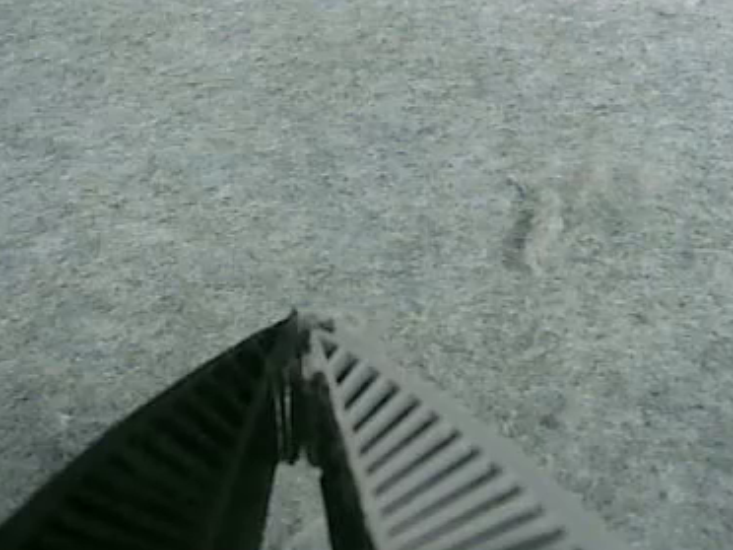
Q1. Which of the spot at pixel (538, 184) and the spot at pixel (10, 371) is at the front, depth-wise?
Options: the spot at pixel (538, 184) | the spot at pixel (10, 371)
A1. the spot at pixel (10, 371)

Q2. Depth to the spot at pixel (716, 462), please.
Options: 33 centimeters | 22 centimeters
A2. 22 centimeters

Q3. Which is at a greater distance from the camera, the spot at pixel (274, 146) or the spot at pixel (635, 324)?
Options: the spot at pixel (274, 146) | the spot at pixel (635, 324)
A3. the spot at pixel (274, 146)

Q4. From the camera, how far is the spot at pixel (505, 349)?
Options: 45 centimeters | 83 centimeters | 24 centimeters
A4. 24 centimeters

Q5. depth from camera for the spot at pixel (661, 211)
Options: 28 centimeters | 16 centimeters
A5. 28 centimeters

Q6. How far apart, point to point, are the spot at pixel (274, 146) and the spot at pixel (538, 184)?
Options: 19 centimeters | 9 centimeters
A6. 9 centimeters

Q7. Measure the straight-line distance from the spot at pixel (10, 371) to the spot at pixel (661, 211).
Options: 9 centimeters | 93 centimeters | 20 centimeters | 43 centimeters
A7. 20 centimeters

